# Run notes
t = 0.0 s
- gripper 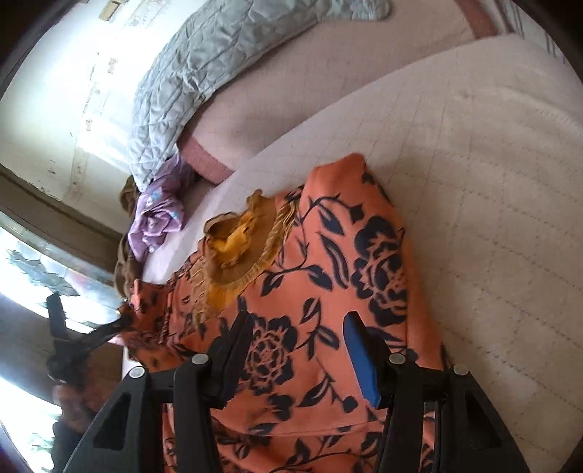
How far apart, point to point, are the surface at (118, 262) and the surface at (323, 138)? 808 mm
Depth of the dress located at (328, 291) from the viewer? 170 mm
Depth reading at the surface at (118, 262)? 642 mm
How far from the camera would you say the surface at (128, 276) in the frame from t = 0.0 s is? 594 mm
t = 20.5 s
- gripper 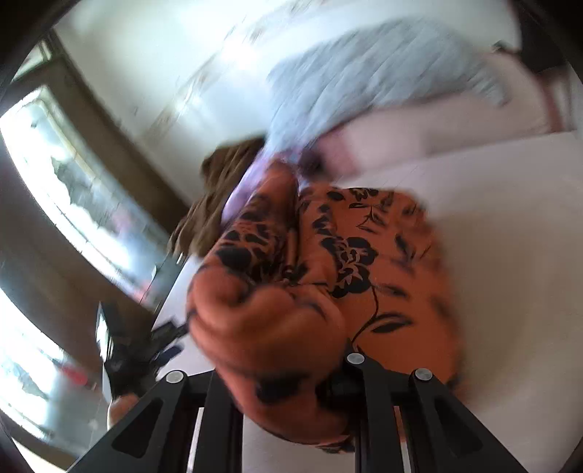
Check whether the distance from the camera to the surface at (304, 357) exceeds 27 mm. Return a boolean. True
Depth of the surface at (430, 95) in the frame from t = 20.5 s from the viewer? 349 mm
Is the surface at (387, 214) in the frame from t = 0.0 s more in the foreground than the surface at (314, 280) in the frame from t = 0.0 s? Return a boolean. True
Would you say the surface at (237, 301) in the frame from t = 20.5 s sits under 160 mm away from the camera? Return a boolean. True
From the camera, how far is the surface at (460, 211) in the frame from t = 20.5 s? 281 mm
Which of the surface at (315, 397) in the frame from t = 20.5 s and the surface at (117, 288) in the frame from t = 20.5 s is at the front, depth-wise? The surface at (315, 397) in the frame from t = 20.5 s
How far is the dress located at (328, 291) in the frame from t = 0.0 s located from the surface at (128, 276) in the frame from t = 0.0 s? 725 mm
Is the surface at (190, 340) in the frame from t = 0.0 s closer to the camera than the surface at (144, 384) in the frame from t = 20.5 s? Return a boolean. False
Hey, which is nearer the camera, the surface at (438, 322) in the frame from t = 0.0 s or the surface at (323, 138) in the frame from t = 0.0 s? The surface at (438, 322) in the frame from t = 0.0 s
